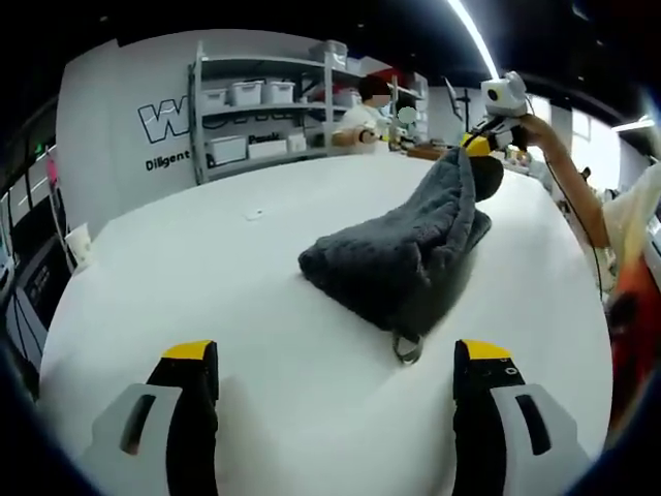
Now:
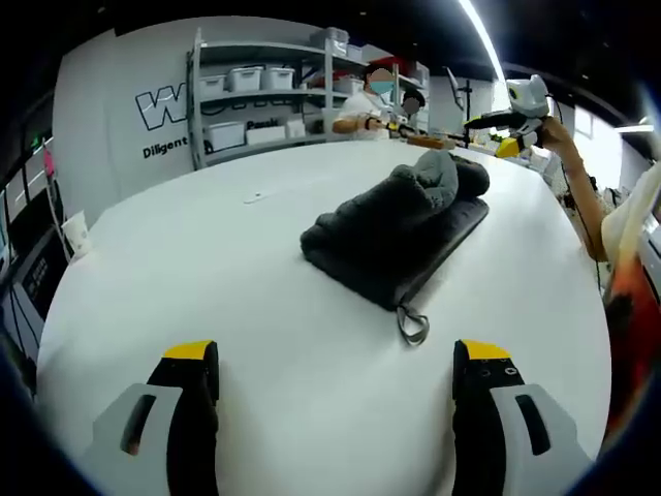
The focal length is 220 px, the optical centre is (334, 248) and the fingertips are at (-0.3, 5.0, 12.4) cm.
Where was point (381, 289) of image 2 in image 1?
[379, 308]
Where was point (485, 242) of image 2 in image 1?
[488, 254]
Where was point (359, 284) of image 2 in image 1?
[358, 303]
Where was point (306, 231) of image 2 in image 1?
[306, 251]
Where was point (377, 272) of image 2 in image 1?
[375, 290]
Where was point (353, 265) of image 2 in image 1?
[351, 284]
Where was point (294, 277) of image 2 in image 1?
[293, 296]
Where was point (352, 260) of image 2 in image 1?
[351, 280]
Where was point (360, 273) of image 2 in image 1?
[358, 292]
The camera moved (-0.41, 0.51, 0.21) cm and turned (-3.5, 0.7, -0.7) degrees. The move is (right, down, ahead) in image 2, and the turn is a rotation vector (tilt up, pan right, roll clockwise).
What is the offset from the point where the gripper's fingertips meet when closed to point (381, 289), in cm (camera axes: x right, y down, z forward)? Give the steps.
Match in image 1: (379, 308)
Lens distortion: small
With the camera's turn undone = (379, 308) rotated by (3.5, -0.7, 0.7) degrees = (375, 294)
Parallax in x = 375 - 381 = -6 px, too small to triangulate
Depth ≈ 16.1 cm
Right of the camera = (x - centre x) · depth / focal length = (381 - 334) · 16.1 / 220 = 3.4 cm
Down from the camera = (y - centre y) · depth / focal length = (289 - 248) · 16.1 / 220 = 3.0 cm
Offset = (right, down, depth) - fingertips = (3.4, 3.0, 16.1) - (-0.3, 5.0, 12.4) = (3.7, -2.0, 3.7) cm
Between the fingers? no
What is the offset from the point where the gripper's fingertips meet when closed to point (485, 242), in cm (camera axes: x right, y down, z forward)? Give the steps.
Match in image 1: (488, 254)
Lens distortion: too large to triangulate
Depth ≈ 24.2 cm
Right of the camera ≈ 20.1 cm
Down from the camera ≈ -0.8 cm
Offset = (right, down, depth) - fingertips = (20.1, -0.8, 24.2) - (-0.3, 5.0, 12.4) = (20.4, -5.8, 11.8) cm
Between the fingers? no
